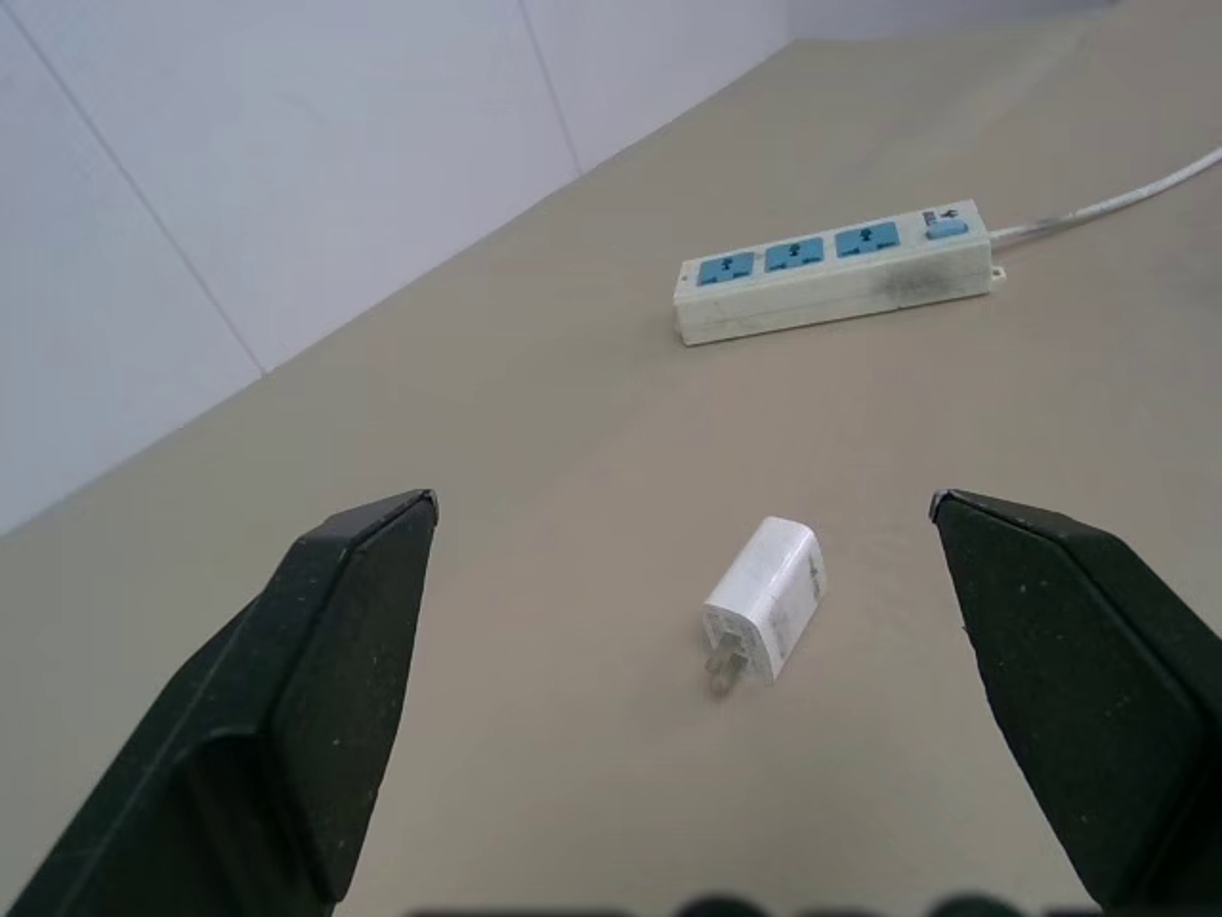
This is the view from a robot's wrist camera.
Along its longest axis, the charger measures 6.5 cm.
